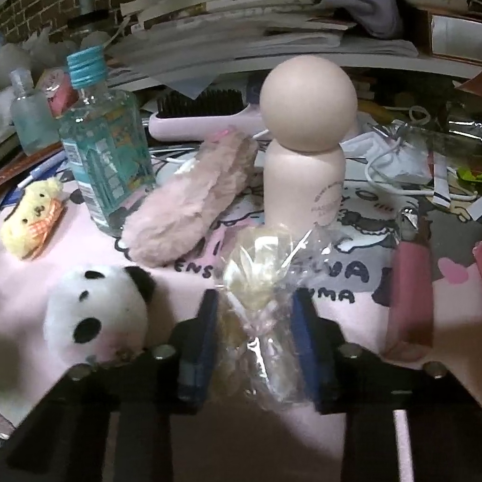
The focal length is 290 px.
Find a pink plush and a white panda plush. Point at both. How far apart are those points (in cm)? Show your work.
Pink plush: at (175, 216), depth ≈ 12.5 cm
White panda plush: at (97, 307), depth ≈ 9.8 cm
Gap in the image plane ≈ 4.6 cm
Depth gap = 12.5 − 9.8 = 2.7 cm
Distance = √(gap in the image plane² + depth gap²) = √(4.6² + 2.7²) = 5.3 cm
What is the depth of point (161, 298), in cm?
13.7
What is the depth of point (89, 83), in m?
0.117
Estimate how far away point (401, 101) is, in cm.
28.9
